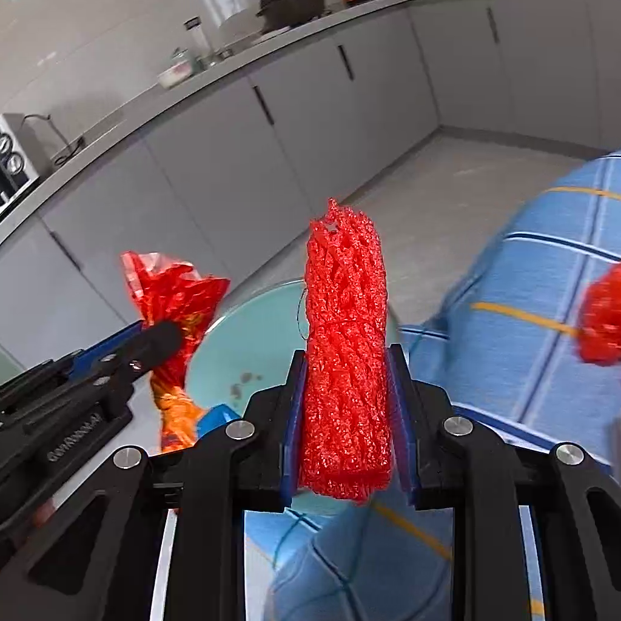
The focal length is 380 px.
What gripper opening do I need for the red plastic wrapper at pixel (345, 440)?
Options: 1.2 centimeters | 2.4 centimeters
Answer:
2.4 centimeters
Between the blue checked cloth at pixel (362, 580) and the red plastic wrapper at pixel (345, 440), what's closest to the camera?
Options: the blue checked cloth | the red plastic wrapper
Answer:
the red plastic wrapper
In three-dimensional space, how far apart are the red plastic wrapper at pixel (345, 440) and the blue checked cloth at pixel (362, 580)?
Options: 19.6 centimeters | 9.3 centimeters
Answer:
19.6 centimeters
